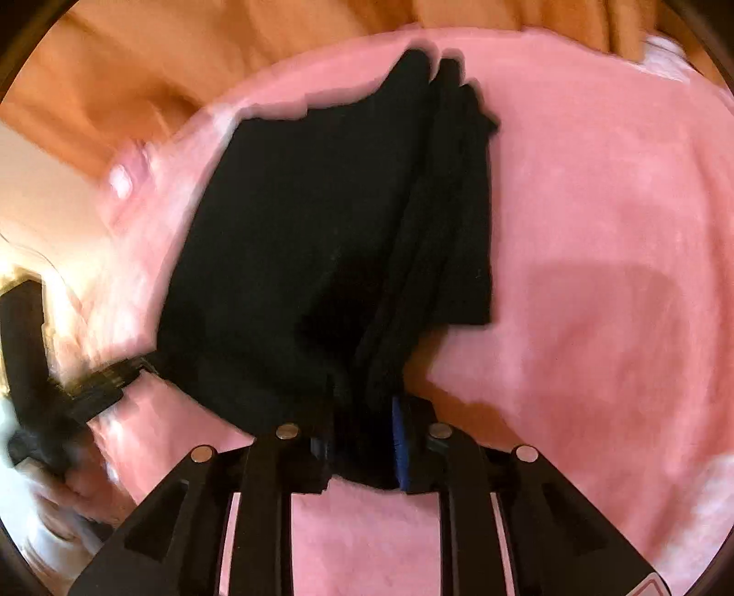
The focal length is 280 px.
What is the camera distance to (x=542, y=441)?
4.27 inches

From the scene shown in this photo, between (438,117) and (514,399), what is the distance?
18.1 cm

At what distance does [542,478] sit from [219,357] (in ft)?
0.567

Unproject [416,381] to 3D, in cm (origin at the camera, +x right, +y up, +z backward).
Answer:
(2.4, -3.7, -14.6)

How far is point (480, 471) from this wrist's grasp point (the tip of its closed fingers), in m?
0.075

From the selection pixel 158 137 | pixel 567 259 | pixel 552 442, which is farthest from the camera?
pixel 158 137

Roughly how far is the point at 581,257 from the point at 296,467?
0.173 meters

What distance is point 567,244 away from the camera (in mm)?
135

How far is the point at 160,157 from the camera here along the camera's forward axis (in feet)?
1.462

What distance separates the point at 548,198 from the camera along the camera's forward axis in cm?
14.6

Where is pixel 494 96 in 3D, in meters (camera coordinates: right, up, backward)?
(0.115, 0.199, -0.188)

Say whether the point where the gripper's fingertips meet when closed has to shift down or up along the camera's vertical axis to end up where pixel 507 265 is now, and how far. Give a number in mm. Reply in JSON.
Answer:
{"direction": "up", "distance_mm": 63}

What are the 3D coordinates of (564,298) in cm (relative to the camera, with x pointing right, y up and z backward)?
(10.6, 0.7, -12.9)

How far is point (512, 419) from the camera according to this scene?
11.9 cm

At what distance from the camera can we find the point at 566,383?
11.5 centimetres

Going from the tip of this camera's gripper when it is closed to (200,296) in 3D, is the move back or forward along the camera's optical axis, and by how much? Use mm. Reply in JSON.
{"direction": "forward", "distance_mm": 48}

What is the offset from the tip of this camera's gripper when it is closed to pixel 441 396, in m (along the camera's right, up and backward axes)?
(0.035, -0.007, -0.009)

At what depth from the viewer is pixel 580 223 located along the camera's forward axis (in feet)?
0.437

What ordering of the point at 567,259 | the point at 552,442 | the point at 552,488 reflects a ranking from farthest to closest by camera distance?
1. the point at 567,259
2. the point at 552,442
3. the point at 552,488

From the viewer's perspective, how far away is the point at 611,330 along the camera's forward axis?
11.2 cm

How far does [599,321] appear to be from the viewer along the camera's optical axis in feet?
0.382

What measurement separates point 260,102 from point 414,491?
51.8 cm

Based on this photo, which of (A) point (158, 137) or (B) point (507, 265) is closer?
(B) point (507, 265)

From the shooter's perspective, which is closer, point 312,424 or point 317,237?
point 312,424

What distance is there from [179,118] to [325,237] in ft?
1.700

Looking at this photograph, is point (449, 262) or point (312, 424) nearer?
point (312, 424)

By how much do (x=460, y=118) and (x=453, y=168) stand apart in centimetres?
5.0
